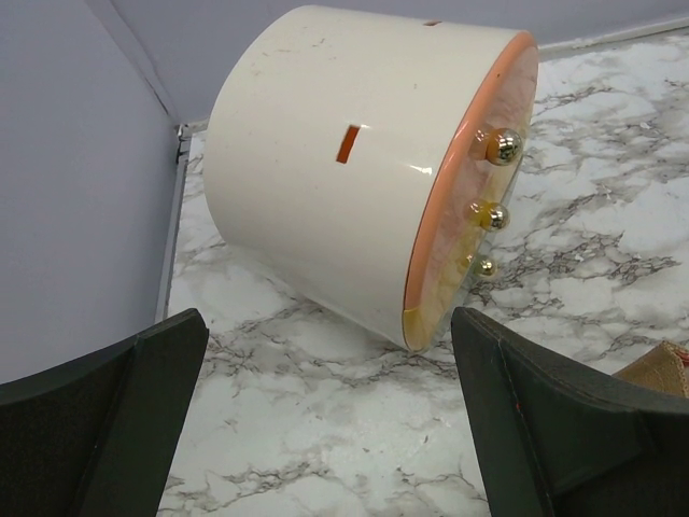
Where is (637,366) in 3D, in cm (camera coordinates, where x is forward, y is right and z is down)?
(26.8, 18.6, 6.6)

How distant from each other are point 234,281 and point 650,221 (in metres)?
0.459

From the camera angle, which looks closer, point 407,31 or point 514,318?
point 407,31

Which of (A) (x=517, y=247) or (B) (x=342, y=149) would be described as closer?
(B) (x=342, y=149)

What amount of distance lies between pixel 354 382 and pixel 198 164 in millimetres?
391

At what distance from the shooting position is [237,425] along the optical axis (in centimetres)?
41.4

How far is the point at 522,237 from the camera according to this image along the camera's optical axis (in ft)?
1.496

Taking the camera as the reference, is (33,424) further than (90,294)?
No

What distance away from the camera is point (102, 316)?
44.2cm

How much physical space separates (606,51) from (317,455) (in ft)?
2.052

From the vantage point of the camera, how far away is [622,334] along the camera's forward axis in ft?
1.281

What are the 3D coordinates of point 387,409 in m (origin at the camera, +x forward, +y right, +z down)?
(0.397, 0.036, 0.137)

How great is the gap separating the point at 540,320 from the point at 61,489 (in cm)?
41.3

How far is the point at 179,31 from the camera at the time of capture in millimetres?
550

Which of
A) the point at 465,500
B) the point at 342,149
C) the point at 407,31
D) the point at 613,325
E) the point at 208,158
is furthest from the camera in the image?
the point at 613,325

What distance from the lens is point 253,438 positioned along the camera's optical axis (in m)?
0.406

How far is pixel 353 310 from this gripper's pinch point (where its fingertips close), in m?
0.147

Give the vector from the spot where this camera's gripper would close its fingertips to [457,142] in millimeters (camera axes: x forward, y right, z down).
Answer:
(67, 63, -81)

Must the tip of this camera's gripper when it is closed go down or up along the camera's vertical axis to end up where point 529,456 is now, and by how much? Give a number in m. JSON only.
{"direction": "down", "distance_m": 0.022}

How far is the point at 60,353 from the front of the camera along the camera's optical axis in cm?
38.2

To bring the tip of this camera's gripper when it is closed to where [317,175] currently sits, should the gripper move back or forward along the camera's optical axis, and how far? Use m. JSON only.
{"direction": "forward", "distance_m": 0.097}

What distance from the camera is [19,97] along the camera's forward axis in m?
0.380

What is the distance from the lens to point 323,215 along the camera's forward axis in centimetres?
25.1

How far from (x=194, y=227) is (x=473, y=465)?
420mm

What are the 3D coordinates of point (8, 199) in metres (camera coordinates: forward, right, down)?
(0.354, -0.289, -0.055)

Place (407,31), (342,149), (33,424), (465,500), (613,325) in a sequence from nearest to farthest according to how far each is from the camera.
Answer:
(33,424) → (342,149) → (407,31) → (465,500) → (613,325)

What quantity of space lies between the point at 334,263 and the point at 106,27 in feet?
1.606
